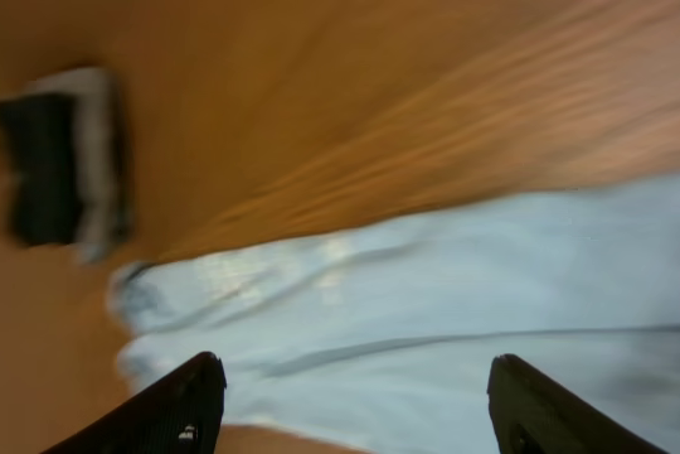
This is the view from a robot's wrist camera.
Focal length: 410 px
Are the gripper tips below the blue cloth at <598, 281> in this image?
Yes.
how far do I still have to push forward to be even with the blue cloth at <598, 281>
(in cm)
Looking down the gripper's axis, the fingertips are behind the blue cloth at <598, 281> by 11.6 cm.
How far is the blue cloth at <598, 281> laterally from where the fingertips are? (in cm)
With respect to the gripper tips, the lateral displacement of the blue cloth at <598, 281> is 13.1 cm right.
